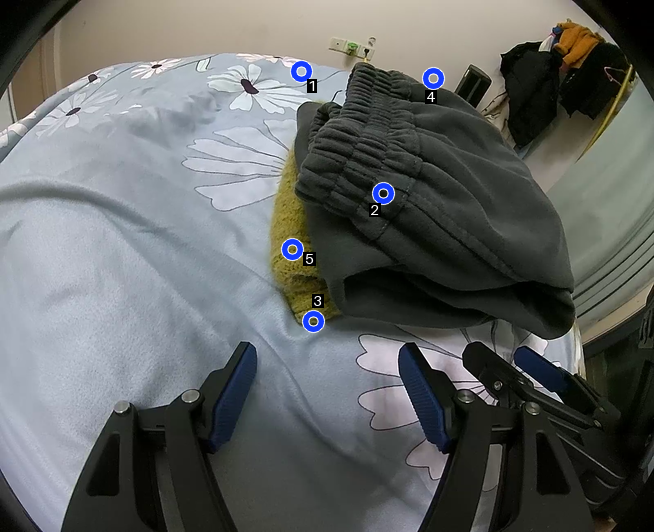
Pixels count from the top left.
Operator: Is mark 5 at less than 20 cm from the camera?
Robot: yep
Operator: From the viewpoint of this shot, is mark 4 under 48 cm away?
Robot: nope
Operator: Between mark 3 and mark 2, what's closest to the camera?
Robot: Mark 2, by the look of it.
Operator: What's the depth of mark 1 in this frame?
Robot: Close to 36.9 cm.
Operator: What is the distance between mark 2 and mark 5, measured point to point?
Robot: About 5.8 cm, straight-line.
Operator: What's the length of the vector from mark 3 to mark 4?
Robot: About 161.6 cm apart.
